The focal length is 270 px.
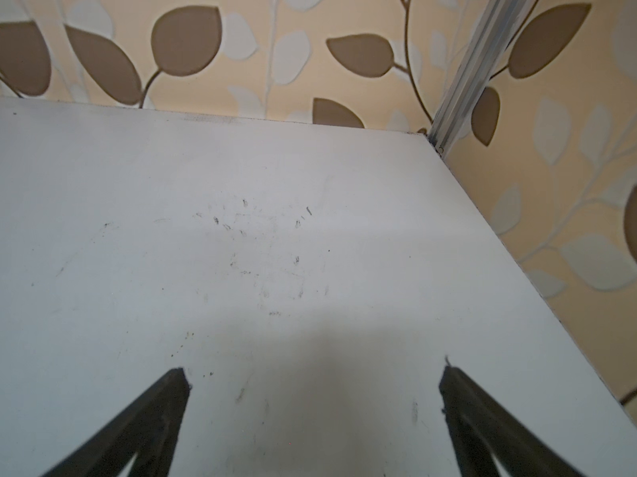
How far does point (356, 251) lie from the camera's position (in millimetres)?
279

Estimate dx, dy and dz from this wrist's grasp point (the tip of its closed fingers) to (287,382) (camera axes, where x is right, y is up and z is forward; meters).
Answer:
(-0.019, -0.045, 0.092)

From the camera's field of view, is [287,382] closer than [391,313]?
Yes

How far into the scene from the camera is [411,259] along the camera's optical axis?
28.5cm

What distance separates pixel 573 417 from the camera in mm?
209

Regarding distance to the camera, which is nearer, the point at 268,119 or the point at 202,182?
the point at 202,182

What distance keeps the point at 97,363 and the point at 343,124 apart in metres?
0.449

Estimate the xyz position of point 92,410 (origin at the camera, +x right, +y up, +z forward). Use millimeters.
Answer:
(-137, -97, 159)

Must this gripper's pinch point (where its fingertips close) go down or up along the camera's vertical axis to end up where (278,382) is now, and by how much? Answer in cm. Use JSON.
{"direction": "down", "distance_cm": 4.5}

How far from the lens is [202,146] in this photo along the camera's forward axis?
357 millimetres

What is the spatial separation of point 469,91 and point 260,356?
46.9 cm

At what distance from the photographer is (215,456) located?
0.512 feet

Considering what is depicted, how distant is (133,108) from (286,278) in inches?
14.45

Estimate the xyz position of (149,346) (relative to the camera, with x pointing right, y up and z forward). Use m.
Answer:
(-0.120, -0.072, 0.187)

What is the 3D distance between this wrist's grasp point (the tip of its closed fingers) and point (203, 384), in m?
0.119

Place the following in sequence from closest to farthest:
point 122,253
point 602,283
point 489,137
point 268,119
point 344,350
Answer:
1. point 344,350
2. point 122,253
3. point 602,283
4. point 489,137
5. point 268,119

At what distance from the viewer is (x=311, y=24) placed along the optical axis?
0.369 meters

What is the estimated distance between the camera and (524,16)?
0.344 meters

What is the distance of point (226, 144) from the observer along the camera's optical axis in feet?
1.215

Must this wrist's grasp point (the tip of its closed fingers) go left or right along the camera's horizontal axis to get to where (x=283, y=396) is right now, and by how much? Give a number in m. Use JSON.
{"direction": "left", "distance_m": 0.022}

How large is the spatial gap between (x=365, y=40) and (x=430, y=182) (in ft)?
0.714

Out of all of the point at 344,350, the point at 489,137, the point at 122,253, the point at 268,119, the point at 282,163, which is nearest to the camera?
the point at 344,350

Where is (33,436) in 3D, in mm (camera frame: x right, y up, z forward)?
(-161, -104, 147)

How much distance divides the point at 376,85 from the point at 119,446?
19.28 inches

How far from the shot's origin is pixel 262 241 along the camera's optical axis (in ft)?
0.877

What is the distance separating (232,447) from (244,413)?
0.056 feet

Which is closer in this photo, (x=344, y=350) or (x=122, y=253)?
(x=344, y=350)
